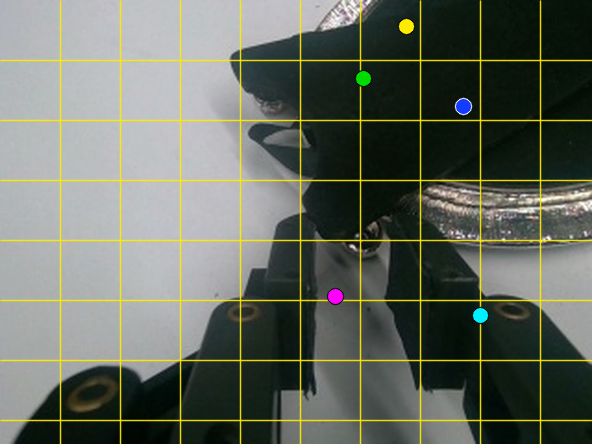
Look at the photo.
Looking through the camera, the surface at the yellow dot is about 12 centimeters away.
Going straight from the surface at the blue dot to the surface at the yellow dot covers 3 centimeters.
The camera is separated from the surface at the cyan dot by 6 centimeters.
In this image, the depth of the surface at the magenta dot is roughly 11 centimeters.
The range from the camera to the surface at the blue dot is 11 centimeters.
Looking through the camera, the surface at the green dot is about 11 centimeters away.
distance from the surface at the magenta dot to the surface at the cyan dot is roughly 5 centimeters
